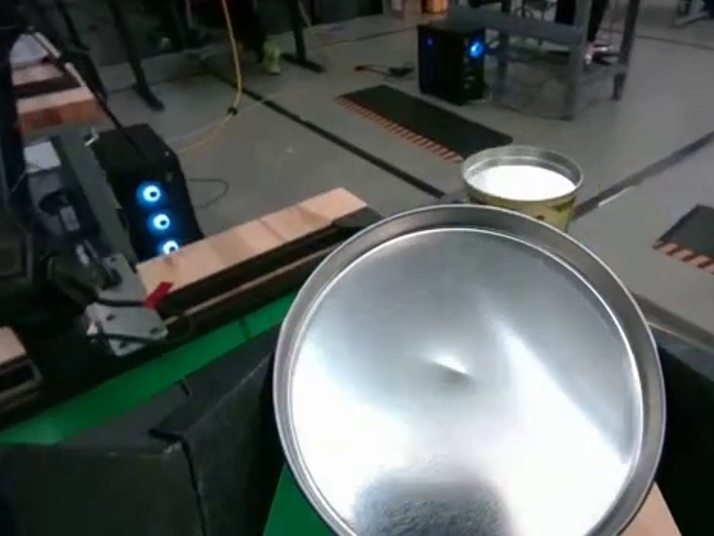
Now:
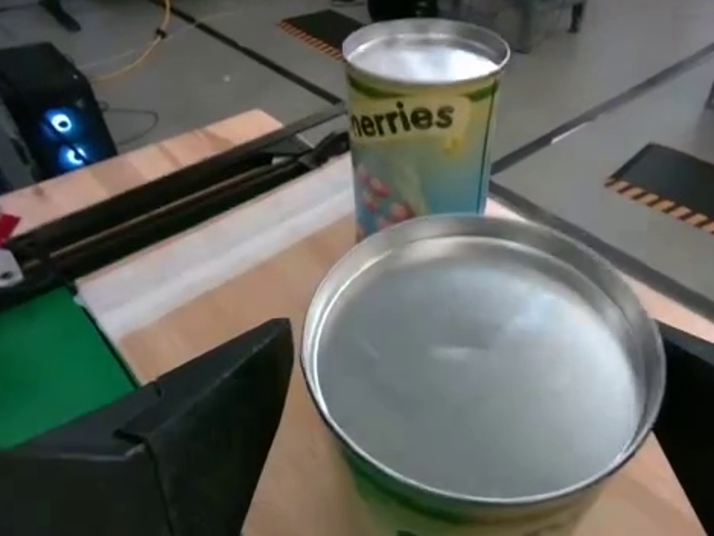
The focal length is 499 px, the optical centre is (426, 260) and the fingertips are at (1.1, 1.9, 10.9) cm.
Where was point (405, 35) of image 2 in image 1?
[503, 157]
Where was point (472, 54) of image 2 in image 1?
[554, 172]
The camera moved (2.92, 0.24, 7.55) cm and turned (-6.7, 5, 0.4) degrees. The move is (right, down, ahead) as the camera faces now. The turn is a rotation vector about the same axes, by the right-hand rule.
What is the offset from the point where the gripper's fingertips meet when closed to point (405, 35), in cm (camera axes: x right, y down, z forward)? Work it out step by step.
Same point in image 1: (503, 157)
Lens distortion: small
Corrected for the turn = (503, 157) rotated by (6.7, -5, -0.4) degrees = (460, 95)
Parallax in y = 95 - 35 = 60 px
Pixels from centre = 95 - 260 = -165 px
Depth = (focal length · move down - pixels from centre · move ahead) / parallax = (499 · 0.24 - (-165) · 7.55) / 60 = (119.76 - (-1245.75)) / 60 = 1365.51 / 60 = 22.8 cm
Right of the camera = (x - centre x) · depth / focal length = (405 - 426) · 22.8 / 499 = -1.0 cm
Down from the camera = (y - centre y) · depth / focal length = (35 - 260) · 22.8 / 499 = -10.3 cm
Offset = (right, down, depth) - fingertips = (-1.0, -10.3, 22.8) - (1.1, 1.9, 10.9) = (-2.1, -12.2, 11.9) cm
Would closing now pinch that exact spot? no
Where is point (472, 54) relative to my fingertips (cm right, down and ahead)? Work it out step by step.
Same point in image 1: (554, 172)
Lens distortion: small
Corrected for the turn = (554, 172) rotated by (6.7, -5, -0.4) degrees = (511, 112)
Parallax in y = 112 - 54 = 58 px
Pixels from centre = 112 - 260 = -148 px
Depth = (focal length · move down - pixels from centre · move ahead) / parallax = (499 · 0.24 - (-148) · 7.55) / 58 = (119.76 - (-1117.4)) / 58 = 1237.16 / 58 = 21.3 cm
Right of the camera = (x - centre x) · depth / focal length = (472 - 426) · 21.3 / 499 = 2.0 cm
Down from the camera = (y - centre y) · depth / focal length = (54 - 260) · 21.3 / 499 = -8.8 cm
Offset = (right, down, depth) - fingertips = (2.0, -8.8, 21.3) - (1.1, 1.9, 10.9) = (0.9, -10.7, 10.4) cm
Would closing now pinch that exact spot? no
